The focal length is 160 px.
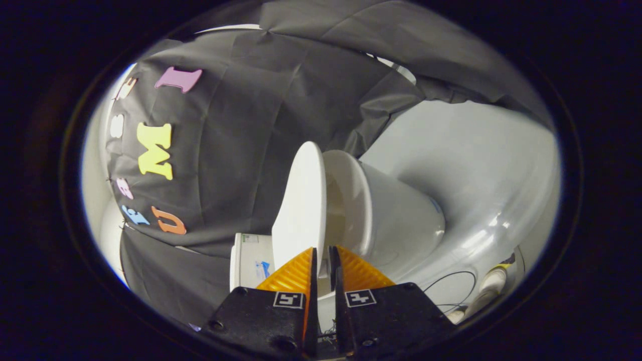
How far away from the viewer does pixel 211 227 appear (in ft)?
3.377

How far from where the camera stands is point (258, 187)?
39.80 inches

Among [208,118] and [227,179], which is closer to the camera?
[208,118]

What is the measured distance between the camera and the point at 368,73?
0.608 meters

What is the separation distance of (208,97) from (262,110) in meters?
0.341

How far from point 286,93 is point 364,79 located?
0.419 meters

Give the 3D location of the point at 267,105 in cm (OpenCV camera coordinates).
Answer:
(-31.1, -48.0, 72.9)

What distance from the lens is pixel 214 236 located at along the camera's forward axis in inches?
42.30

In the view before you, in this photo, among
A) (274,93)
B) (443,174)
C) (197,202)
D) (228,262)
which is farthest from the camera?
(228,262)

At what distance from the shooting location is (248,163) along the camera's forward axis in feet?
2.908

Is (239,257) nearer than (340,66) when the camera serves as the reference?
Yes

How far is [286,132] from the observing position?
34.09 inches

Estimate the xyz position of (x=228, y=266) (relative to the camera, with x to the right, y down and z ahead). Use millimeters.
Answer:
(-887, 872, 1077)

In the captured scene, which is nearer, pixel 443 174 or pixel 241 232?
pixel 443 174

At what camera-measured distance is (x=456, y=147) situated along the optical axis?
1.275 feet

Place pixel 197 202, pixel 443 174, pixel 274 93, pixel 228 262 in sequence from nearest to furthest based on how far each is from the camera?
1. pixel 443 174
2. pixel 274 93
3. pixel 197 202
4. pixel 228 262

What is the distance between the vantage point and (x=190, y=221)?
3.032 feet

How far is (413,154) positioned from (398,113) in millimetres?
367

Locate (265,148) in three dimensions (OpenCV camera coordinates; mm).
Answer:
(-352, -231, 877)

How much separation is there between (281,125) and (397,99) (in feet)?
2.140

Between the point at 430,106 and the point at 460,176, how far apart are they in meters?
0.409

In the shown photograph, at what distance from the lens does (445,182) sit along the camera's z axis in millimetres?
412

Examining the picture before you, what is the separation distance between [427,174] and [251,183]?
38.21 inches
